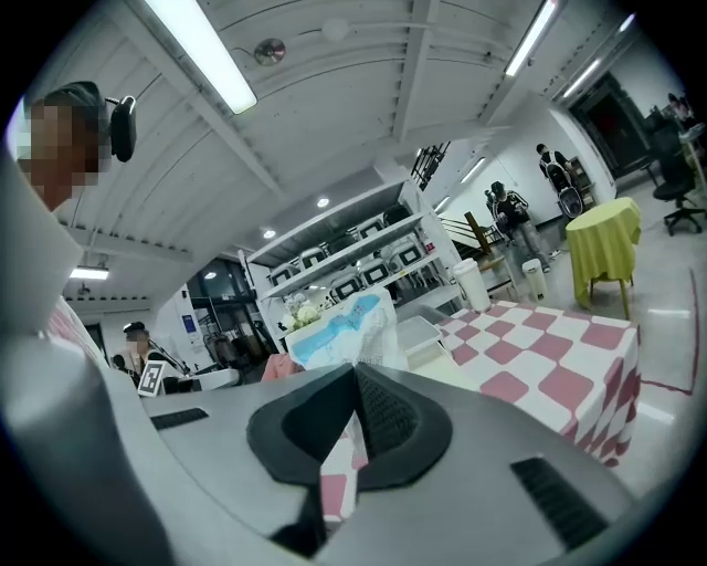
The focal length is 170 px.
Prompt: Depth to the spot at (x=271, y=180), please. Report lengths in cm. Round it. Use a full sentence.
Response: In camera coordinates, the spot at (x=271, y=180) has a depth of 182 centimetres.

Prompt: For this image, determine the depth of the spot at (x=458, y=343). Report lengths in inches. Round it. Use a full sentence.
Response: The estimated depth of the spot at (x=458, y=343) from the camera is 18 inches.

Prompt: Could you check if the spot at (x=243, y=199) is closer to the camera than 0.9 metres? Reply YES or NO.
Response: NO

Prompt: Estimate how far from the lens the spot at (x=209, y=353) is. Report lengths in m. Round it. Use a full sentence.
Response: Relative to the camera, the spot at (x=209, y=353) sits at a depth of 3.45 metres.

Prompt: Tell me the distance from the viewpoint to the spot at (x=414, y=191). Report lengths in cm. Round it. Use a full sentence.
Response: The range from the camera to the spot at (x=414, y=191) is 164 centimetres.

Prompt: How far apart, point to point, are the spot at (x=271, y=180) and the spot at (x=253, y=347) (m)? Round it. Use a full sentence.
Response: The 3D distance between the spot at (x=271, y=180) and the spot at (x=253, y=347) comes to 5.95 metres.

